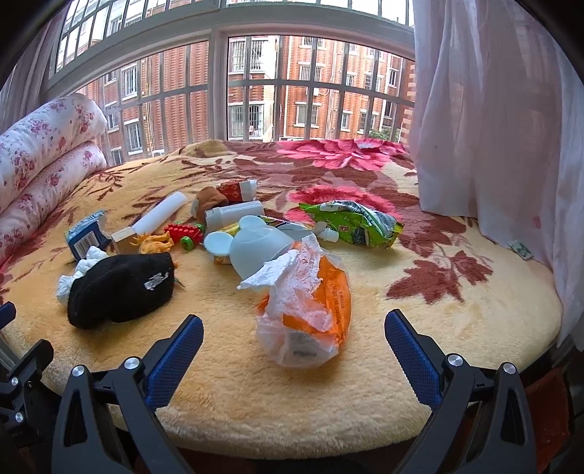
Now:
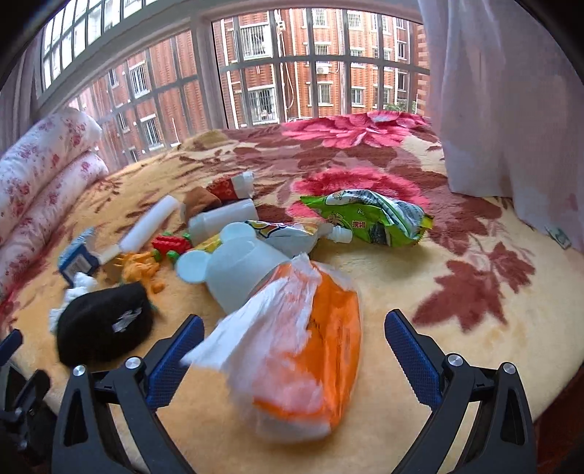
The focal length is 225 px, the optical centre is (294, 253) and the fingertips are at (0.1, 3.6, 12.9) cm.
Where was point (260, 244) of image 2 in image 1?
[274, 229]
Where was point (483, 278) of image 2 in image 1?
[444, 272]
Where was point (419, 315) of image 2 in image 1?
[392, 292]
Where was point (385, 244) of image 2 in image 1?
[364, 244]
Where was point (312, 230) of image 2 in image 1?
[310, 227]
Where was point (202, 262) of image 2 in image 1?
[227, 240]
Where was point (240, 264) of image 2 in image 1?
[261, 241]
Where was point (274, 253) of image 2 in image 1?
[285, 237]
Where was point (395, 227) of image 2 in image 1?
[373, 228]
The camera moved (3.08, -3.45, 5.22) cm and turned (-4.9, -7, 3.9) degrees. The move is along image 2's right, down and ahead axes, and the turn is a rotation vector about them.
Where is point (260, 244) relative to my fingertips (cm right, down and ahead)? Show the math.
In image 1: (274, 229)
Lens distortion: small
Corrected for the turn = (274, 229) rotated by (4.9, 7, -3.9) degrees = (299, 210)
Parallax in x = 299 - 260 = 39 px
Pixels from centre = 299 - 294 = 5 px
Depth = (focal length * move right - pixels from centre * move ahead) / parallax = (225 * 3.08 - 5 * 5.22) / 39 = (693 - 26.1) / 39 = 666.9 / 39 = 17.1 cm
Right of the camera = (x - centre x) * depth / focal length = (260 - 294) * 17.1 / 225 = -2.6 cm
Down from the camera = (y - centre y) * depth / focal length = (244 - 253) * 17.1 / 225 = -0.7 cm
From the fingertips = (right, down, depth) - fingertips = (-2.6, -0.7, 17.1) - (0.1, 3.6, 12.9) = (-2.7, -4.3, 4.2) cm
If I closed now, would that point be between the fingertips? no
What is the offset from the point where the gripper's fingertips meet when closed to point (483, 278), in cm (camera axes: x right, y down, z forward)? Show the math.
In image 1: (444, 272)
Lens distortion: too large to triangulate
Depth ~ 16.5 cm
Right of the camera ~ 19.1 cm
Down from the camera ~ 2.5 cm
From the fingertips = (right, down, depth) - fingertips = (19.1, 2.5, 16.5) - (0.1, 3.6, 12.9) = (19.0, -1.1, 3.6) cm
If I closed now, would that point be between the fingertips? no
